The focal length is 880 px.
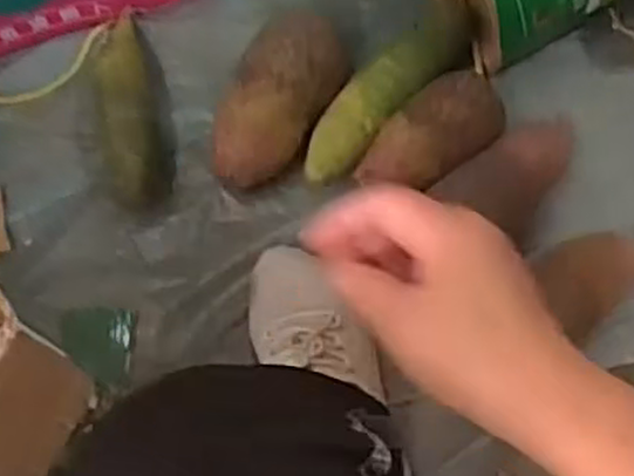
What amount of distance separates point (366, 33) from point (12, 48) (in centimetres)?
34.5

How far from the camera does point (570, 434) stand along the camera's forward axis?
30.0 cm

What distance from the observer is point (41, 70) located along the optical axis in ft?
2.868

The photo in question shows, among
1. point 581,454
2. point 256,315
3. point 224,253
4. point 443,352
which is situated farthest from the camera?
point 224,253

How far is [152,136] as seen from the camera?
0.815 m

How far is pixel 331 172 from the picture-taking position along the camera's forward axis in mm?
764

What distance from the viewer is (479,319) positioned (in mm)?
325

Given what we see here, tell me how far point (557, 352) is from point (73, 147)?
0.637 m

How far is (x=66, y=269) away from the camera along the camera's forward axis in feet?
2.559

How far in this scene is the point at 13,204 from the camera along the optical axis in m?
0.820

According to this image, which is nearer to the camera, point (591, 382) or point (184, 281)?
point (591, 382)

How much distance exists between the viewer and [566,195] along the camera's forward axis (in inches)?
30.76

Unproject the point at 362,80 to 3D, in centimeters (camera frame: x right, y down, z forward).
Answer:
(4.1, -13.9, 77.9)

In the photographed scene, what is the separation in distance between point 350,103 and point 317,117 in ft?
0.105

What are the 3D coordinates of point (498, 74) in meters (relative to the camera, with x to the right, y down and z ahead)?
(0.172, -0.154, 0.828)

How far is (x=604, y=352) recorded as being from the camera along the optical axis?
71.3 cm

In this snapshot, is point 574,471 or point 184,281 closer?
point 574,471

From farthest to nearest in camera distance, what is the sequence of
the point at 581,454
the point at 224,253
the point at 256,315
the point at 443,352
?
the point at 224,253 > the point at 256,315 > the point at 443,352 > the point at 581,454

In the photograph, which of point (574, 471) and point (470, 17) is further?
point (470, 17)

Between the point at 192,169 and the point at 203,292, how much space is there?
0.121 m

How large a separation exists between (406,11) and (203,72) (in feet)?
0.681

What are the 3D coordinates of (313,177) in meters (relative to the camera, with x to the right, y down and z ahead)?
(-0.003, -0.052, 0.771)

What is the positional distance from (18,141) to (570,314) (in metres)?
0.538
